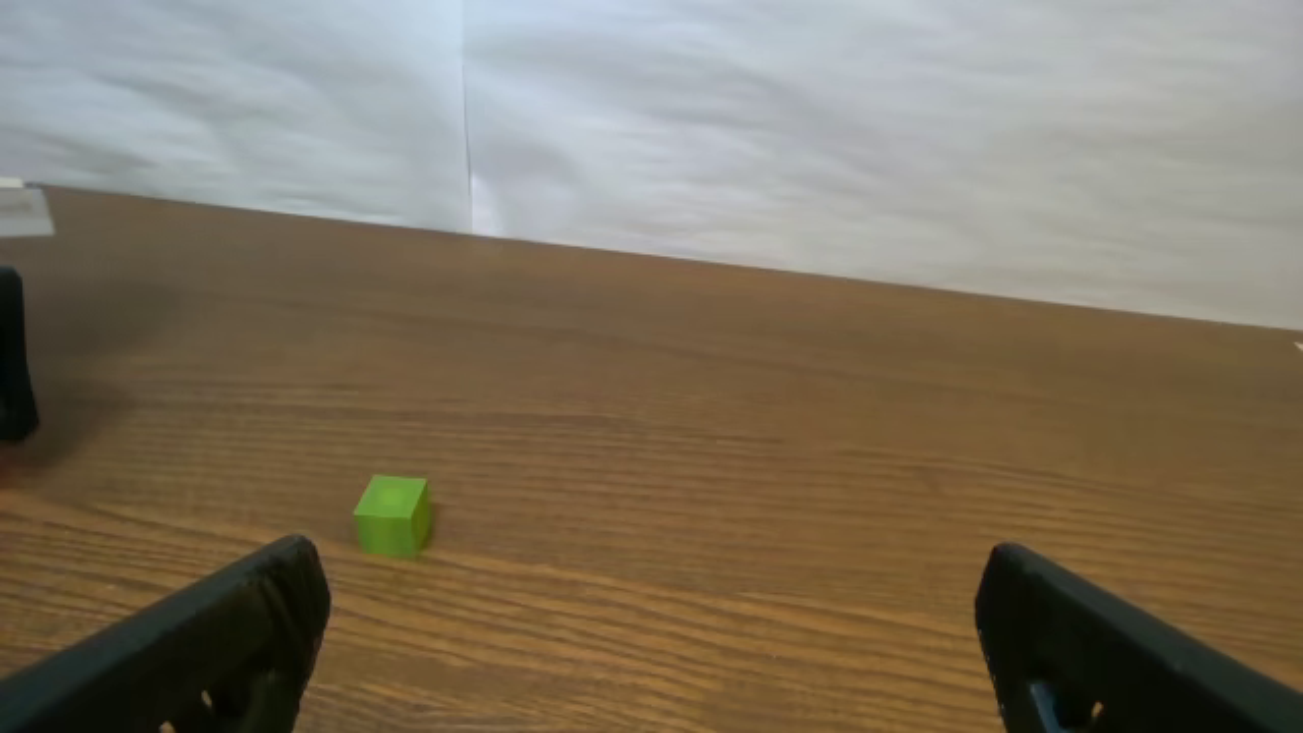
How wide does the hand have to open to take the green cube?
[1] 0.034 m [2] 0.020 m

[1]

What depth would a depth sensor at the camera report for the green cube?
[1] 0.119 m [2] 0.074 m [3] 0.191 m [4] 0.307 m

[4]

